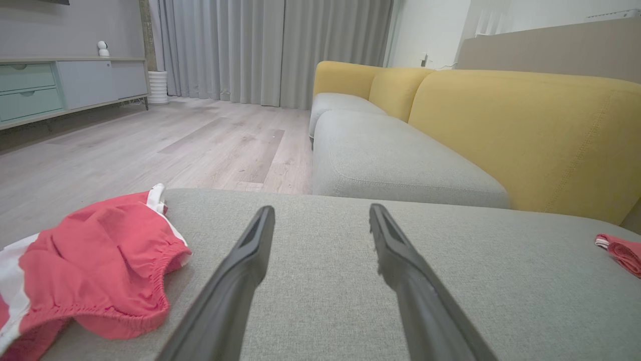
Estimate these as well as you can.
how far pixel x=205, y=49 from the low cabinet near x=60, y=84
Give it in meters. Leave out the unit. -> 2.20
